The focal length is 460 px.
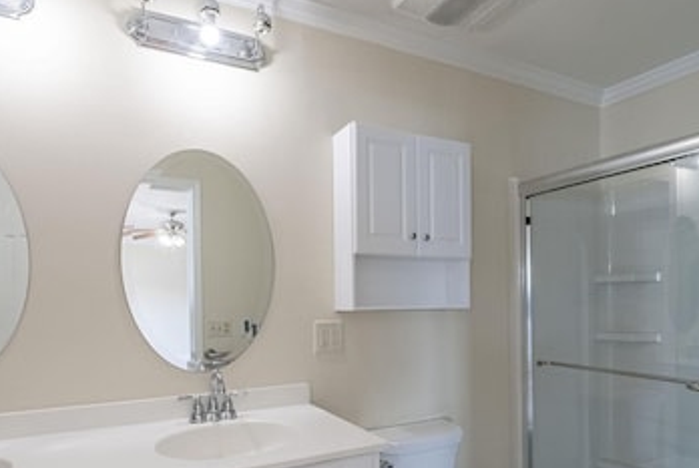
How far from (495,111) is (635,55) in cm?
67

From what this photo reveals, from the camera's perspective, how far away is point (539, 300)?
230cm

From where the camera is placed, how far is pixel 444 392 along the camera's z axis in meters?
1.99

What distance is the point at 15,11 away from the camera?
1375 mm

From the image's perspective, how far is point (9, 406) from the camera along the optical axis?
1186mm

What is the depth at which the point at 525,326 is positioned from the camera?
2246mm

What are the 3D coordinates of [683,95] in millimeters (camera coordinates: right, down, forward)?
(1578, -615, 2460)

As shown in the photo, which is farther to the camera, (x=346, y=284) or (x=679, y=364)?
(x=679, y=364)

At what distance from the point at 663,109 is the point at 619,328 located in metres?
1.11

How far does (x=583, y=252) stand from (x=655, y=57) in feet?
3.05

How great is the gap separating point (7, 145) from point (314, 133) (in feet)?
3.33

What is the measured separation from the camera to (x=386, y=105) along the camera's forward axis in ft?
6.71

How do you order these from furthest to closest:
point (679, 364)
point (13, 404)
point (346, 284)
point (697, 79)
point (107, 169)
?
1. point (697, 79)
2. point (679, 364)
3. point (346, 284)
4. point (107, 169)
5. point (13, 404)

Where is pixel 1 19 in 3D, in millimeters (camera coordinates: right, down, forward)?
(-1019, -604, 1370)

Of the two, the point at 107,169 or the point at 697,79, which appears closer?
the point at 107,169

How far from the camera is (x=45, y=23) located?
1430 millimetres

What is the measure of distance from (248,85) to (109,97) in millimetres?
476

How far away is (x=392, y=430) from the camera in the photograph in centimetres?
175

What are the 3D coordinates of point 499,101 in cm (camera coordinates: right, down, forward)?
(69, -59, 237)

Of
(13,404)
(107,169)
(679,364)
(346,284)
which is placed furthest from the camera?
(679,364)

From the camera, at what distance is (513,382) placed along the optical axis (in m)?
2.19

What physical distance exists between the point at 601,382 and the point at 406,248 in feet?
4.51

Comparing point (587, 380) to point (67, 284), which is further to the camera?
point (587, 380)
